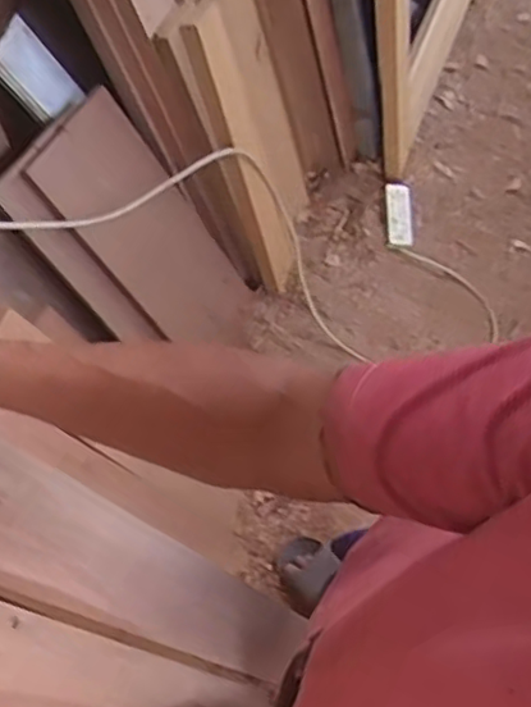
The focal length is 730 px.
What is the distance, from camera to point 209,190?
1.47 metres

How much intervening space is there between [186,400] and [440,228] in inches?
57.37

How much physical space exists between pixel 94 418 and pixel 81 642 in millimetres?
408

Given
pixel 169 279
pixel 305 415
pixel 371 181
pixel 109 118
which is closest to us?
pixel 305 415

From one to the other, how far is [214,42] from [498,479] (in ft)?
3.81

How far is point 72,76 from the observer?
1370 mm

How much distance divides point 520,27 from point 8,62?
1535mm

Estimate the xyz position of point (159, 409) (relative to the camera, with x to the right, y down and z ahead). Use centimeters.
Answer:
(-6.3, 3.3, 43.7)

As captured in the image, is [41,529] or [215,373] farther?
[41,529]

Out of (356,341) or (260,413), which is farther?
(356,341)

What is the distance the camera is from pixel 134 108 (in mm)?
1343

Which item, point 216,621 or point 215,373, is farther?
point 216,621

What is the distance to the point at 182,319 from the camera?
65.26 inches

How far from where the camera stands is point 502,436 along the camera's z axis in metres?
0.31

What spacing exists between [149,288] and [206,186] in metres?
0.28

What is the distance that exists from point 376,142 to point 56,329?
89.3 cm

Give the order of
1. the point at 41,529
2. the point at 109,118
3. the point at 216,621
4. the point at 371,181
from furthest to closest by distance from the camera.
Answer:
the point at 371,181 → the point at 109,118 → the point at 216,621 → the point at 41,529

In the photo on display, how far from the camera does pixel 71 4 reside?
1.21 meters

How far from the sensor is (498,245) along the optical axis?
1768mm

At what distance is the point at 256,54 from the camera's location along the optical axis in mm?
1454

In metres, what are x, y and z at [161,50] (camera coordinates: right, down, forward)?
(-0.175, -0.510, 1.238)

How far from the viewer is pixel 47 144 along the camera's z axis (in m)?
1.24

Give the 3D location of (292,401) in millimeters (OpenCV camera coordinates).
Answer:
(15, 27, 414)
